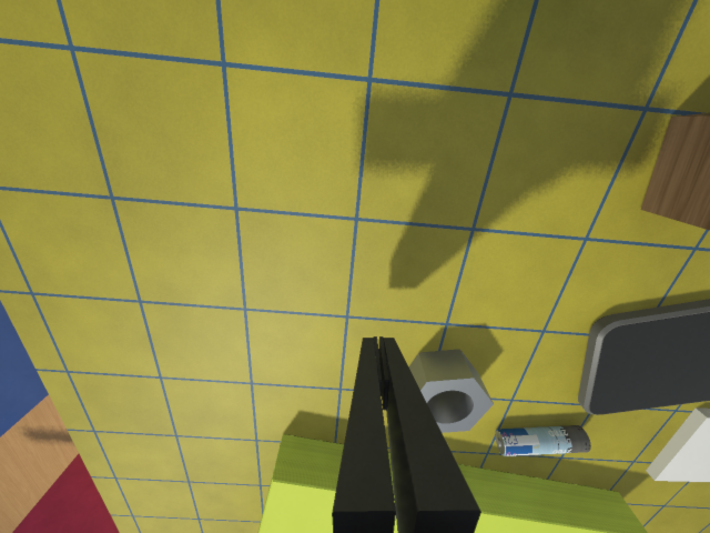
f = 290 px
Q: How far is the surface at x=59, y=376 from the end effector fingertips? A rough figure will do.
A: 18 centimeters
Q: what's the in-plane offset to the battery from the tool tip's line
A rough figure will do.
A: right: 10 centimeters, down: 8 centimeters
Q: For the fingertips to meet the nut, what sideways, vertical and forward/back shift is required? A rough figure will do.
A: right: 4 centimeters, down: 2 centimeters, forward: 1 centimeter
